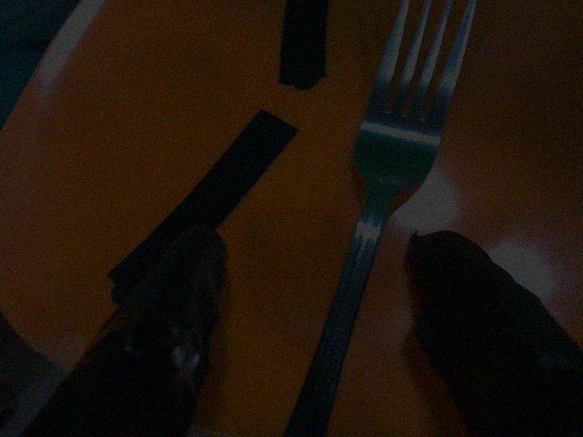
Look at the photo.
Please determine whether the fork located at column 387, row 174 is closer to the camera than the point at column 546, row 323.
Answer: no
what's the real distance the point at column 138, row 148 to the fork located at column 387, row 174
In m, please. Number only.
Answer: 0.088
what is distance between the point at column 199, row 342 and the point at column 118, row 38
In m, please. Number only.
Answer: 0.128
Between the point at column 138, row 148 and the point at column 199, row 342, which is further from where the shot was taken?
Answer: point at column 138, row 148
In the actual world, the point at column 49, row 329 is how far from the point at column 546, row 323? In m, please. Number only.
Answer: 0.130
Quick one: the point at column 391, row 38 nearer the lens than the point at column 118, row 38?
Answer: yes
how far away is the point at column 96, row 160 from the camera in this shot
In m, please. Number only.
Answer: 0.133
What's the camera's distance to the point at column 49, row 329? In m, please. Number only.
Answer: 0.114
